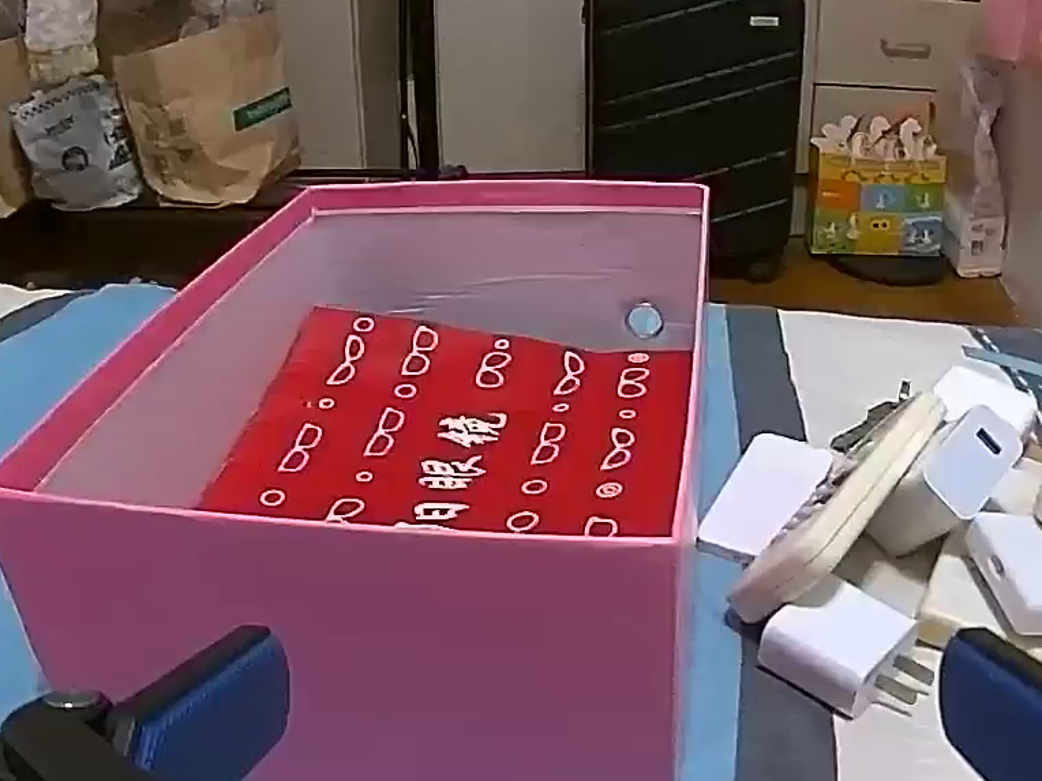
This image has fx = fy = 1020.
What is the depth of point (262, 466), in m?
0.414
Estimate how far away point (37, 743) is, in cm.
7.6
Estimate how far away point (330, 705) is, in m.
0.253
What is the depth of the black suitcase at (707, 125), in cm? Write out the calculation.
Real span ≈ 34.8 cm
Opposite edges: (587, 117), (798, 132)
Apparent span = √((798 − 587)² + (132 − 117)²) = 212 px
Depth = focal length × real span ÷ apparent span = 1020 × 34.8 ÷ 212 = 167.4 cm
